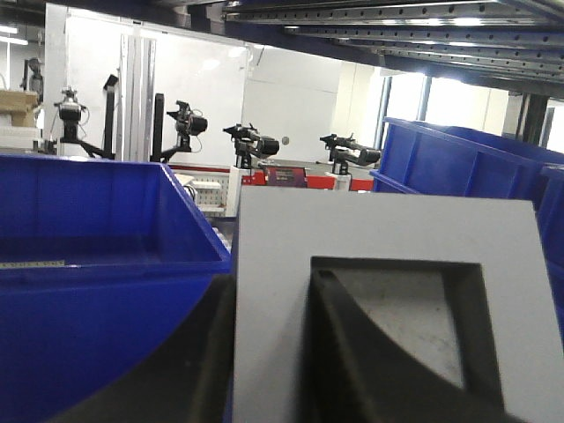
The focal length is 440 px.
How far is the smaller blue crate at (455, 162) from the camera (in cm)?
96.0
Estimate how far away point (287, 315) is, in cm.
10.5
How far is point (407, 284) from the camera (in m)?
0.127
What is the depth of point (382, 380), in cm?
6.8
